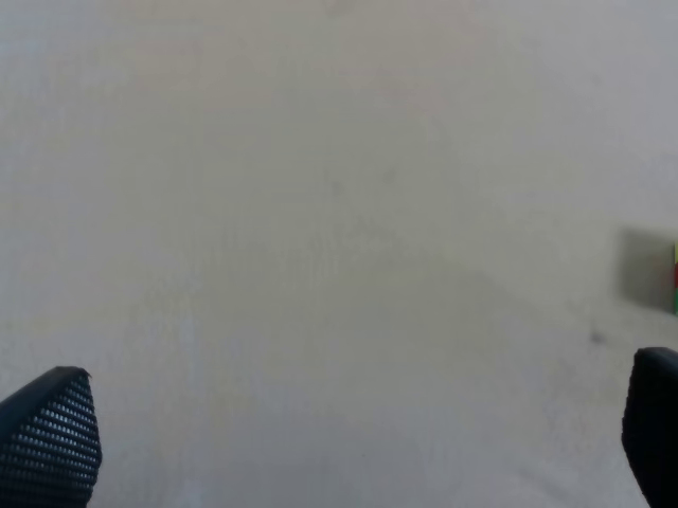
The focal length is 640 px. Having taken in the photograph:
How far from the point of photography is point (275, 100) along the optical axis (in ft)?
1.656

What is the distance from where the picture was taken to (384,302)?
409 mm

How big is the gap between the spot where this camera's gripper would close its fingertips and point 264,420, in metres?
0.261

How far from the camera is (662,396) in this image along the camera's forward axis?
0.107 metres

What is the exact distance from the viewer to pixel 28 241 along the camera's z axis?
433 millimetres

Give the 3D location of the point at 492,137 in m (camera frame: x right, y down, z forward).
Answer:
(0.112, -0.088, 0.484)

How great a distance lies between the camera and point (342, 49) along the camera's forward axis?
53.7cm

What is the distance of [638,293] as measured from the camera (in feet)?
1.350

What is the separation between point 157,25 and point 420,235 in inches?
11.79

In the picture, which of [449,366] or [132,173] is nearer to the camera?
[449,366]

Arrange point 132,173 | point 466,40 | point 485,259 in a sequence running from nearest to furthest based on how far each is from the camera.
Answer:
point 485,259 → point 132,173 → point 466,40

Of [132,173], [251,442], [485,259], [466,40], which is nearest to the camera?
[251,442]

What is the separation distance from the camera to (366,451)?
0.358 meters

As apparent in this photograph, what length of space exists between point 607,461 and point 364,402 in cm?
13.5

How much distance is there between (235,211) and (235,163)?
0.142 ft

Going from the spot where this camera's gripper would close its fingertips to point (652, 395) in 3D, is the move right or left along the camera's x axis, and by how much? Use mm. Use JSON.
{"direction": "right", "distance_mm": 49}

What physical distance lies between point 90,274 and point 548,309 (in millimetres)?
292

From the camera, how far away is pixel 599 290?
0.413 metres

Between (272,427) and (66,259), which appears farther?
(66,259)

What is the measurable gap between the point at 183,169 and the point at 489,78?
250 millimetres

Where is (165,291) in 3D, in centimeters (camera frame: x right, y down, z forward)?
(-11.2, 2.3, 41.3)

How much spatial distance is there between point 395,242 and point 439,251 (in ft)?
0.096

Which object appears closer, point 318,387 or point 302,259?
point 318,387

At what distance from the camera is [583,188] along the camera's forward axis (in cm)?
45.7

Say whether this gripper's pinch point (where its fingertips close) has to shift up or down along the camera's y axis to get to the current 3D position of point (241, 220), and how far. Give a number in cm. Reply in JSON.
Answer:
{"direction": "up", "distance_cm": 5.2}

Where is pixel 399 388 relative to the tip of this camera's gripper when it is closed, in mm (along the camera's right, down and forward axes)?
(30, 50, 258)

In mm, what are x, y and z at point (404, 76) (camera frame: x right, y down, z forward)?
(50, -143, 519)
